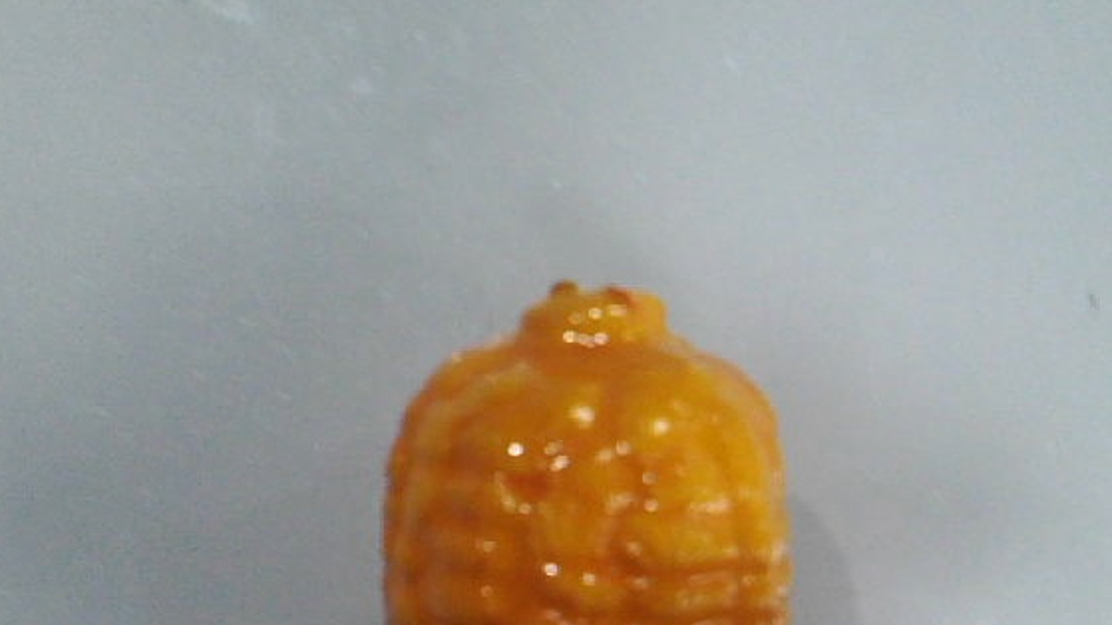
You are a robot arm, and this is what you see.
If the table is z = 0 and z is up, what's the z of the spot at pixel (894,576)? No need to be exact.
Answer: Its height is 0 mm.
